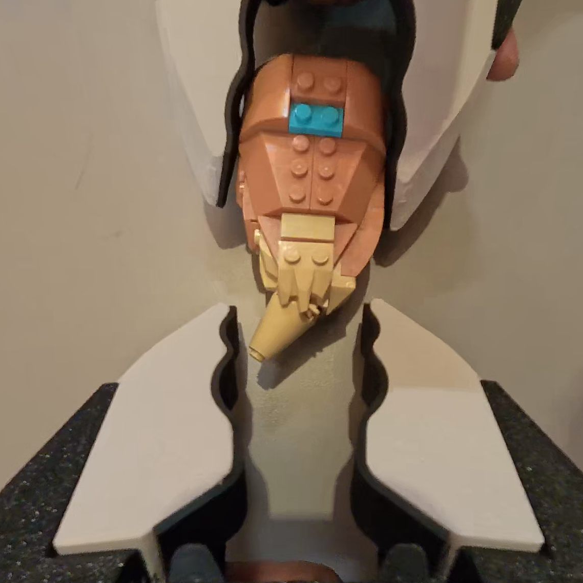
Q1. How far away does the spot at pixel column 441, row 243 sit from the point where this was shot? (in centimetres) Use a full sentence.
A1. The z-distance from the camera to the spot at pixel column 441, row 243 is 17 centimetres.

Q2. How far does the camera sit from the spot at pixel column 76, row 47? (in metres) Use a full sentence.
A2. In camera coordinates, the spot at pixel column 76, row 47 has a depth of 0.19 metres.

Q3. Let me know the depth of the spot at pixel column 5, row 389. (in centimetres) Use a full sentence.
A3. The spot at pixel column 5, row 389 is at a depth of 15 centimetres.

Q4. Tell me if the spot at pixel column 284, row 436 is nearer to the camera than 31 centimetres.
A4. Yes.

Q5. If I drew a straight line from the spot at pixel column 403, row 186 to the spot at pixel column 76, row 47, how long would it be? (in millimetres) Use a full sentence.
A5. Going straight from the spot at pixel column 403, row 186 to the spot at pixel column 76, row 47 covers 158 millimetres.

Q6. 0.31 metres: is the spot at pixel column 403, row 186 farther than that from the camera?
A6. No.

